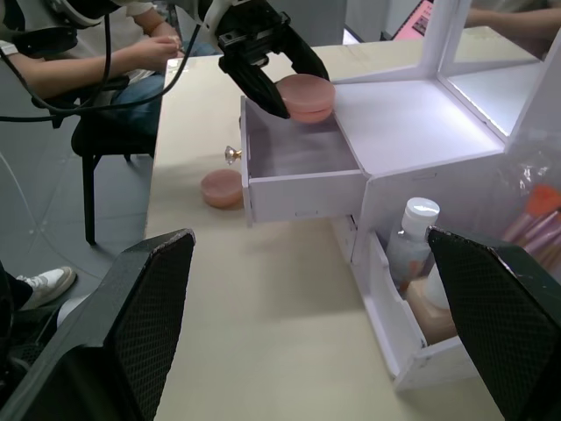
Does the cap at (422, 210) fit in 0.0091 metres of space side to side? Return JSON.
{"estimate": false}

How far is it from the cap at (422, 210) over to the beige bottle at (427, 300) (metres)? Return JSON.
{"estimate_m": 0.061}

